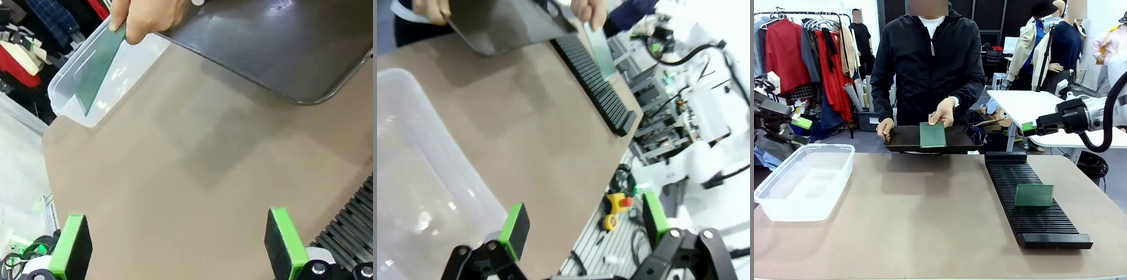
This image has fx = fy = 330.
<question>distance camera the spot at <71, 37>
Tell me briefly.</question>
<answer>Roughly 182.0 cm from the viewpoint.</answer>
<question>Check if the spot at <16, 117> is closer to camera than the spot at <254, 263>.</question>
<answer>no</answer>
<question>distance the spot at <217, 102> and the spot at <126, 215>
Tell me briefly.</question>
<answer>About 25.0 cm apart.</answer>
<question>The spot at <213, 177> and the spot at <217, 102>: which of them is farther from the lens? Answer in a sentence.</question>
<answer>The spot at <217, 102> is more distant.</answer>
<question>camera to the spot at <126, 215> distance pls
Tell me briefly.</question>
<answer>Approximately 56.0 cm.</answer>
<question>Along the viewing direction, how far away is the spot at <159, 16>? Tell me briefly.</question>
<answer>Maybe 32.8 cm.</answer>
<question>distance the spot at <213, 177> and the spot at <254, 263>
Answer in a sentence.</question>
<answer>They're about 15.1 cm apart.</answer>
